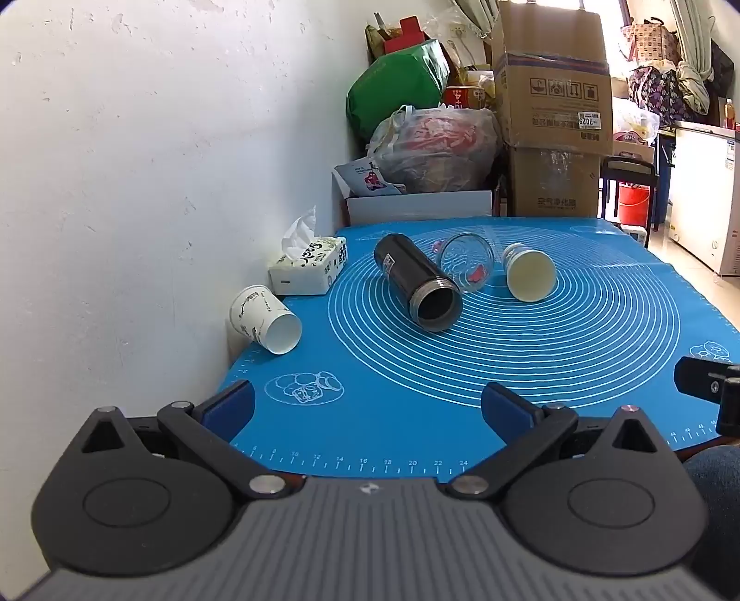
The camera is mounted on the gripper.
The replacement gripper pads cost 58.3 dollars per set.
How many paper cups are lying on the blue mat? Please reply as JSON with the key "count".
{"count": 2}
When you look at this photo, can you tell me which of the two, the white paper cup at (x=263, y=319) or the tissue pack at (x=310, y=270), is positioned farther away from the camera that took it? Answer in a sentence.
Measured from the camera, the farther of the white paper cup at (x=263, y=319) and the tissue pack at (x=310, y=270) is the tissue pack.
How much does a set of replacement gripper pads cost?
A set of replacement gripper pads costs 58.3 dollars.
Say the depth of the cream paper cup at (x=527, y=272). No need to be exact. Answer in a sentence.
The camera is separated from the cream paper cup at (x=527, y=272) by 40 centimeters.
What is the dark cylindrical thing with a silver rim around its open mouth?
A black flask
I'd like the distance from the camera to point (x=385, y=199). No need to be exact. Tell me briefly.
Measured from the camera, point (x=385, y=199) is 79 centimeters away.
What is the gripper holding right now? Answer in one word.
Nothing
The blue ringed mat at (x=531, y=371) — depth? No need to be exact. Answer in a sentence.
In this image, the depth of the blue ringed mat at (x=531, y=371) is roughly 30 centimeters.
